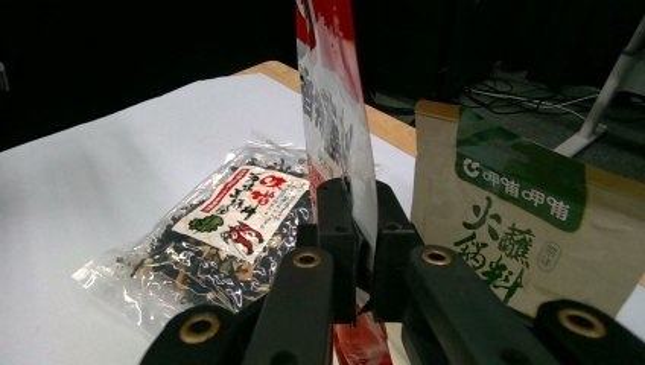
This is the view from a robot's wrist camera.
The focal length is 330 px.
[request] Sanity check: how long is the green label seen at <517, 171> really?
A) 1 inch
B) 3 inches
[reply] B) 3 inches
[request] How far into the scene is the bag seen at <539, 216>, counting from the camera?
A) 7 inches
B) 12 inches
[reply] A) 7 inches
[request] From where this photo was taken, how far away is the green label seen at <517, 171>?
A) 4 inches
B) 7 inches
[reply] B) 7 inches
